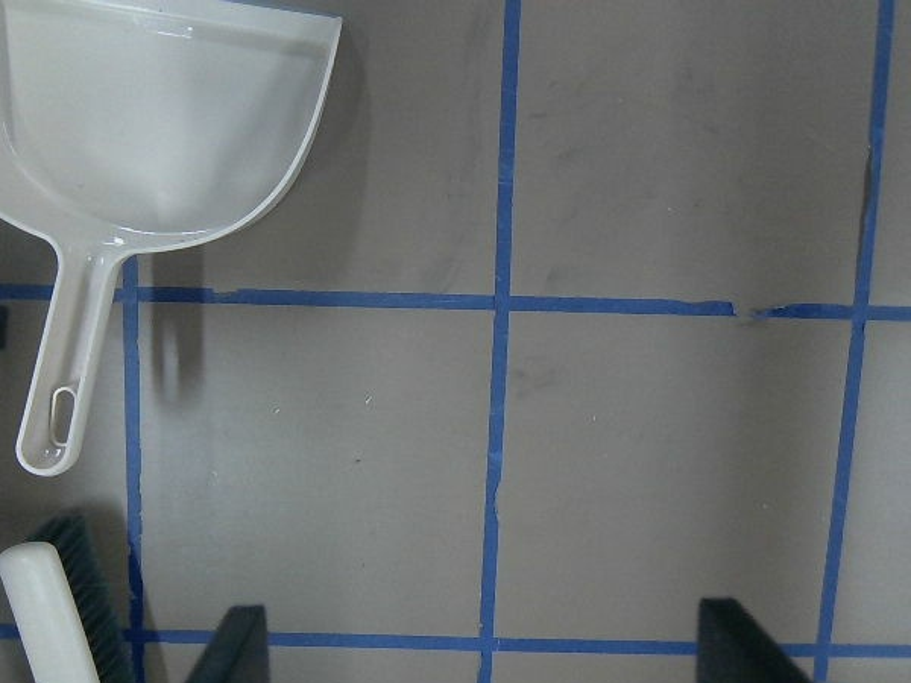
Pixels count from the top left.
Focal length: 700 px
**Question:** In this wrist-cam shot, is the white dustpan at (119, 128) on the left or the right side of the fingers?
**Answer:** left

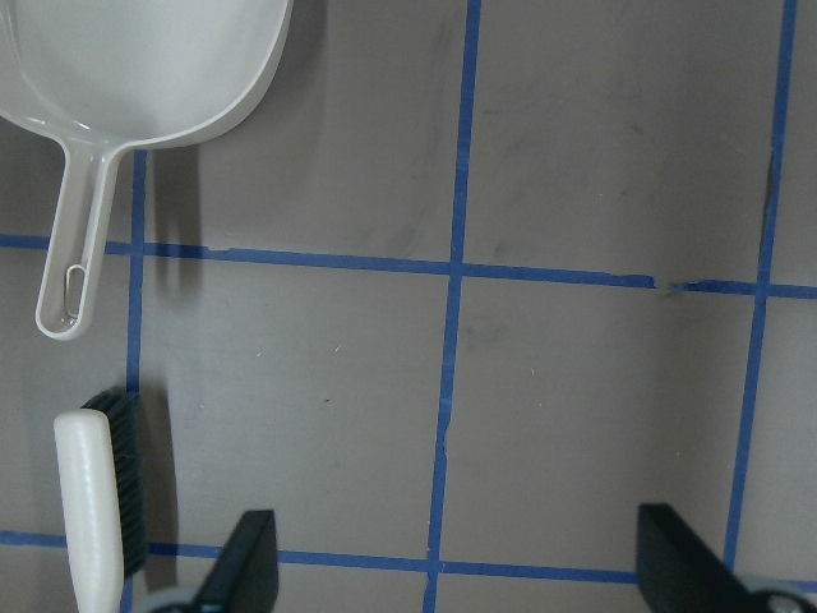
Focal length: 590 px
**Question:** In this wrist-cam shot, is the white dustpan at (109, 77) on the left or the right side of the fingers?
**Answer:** left

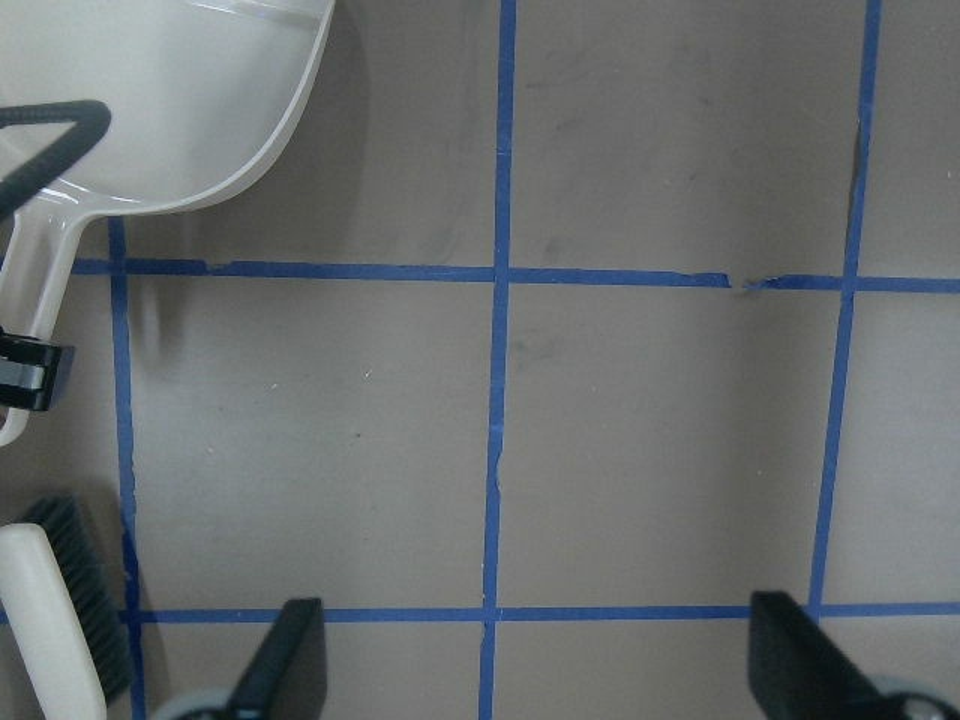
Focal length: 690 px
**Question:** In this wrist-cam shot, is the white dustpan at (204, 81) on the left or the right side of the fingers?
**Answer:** left

